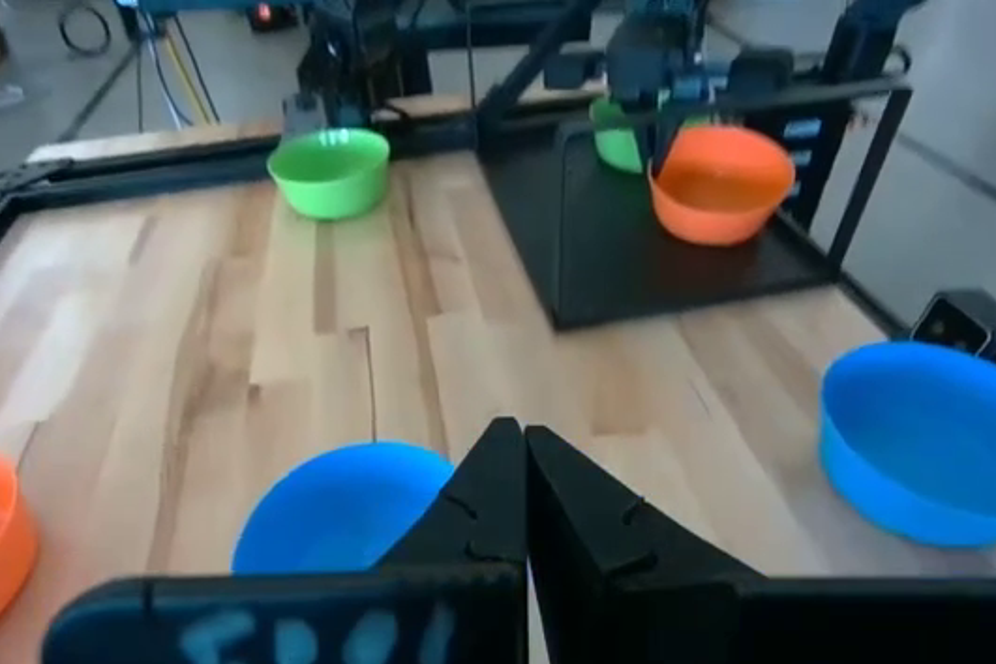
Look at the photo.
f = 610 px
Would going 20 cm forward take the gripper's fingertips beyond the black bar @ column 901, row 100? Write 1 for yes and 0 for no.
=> 0
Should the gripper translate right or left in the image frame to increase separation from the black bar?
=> Left
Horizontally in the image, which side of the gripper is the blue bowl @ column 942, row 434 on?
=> Right
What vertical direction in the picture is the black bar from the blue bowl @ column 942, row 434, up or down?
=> Up
